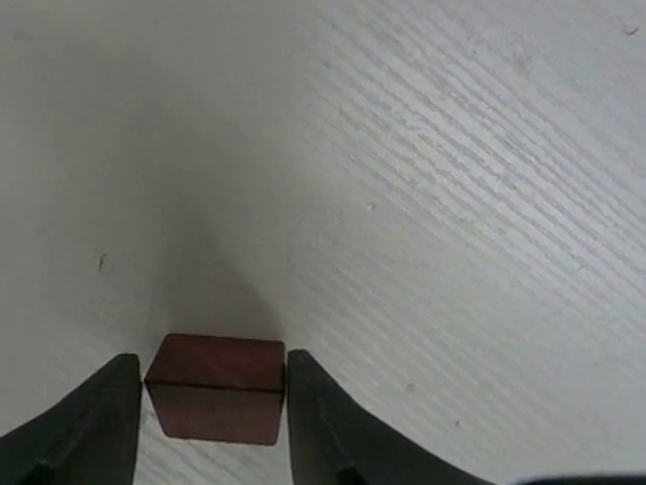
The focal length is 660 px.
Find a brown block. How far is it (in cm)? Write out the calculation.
Location: (216, 387)
Endpoints: (144, 383), (282, 394)
Apparent size = √((282 − 144)² + (394 − 383)²) = 138 px
Real size ≈ 3.0 cm
Distance = focal length × real size / apparent size = 660 × 3.0 / 138 = 14.3 cm
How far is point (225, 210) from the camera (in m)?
0.152
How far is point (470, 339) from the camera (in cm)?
15.7
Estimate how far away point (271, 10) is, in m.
0.139
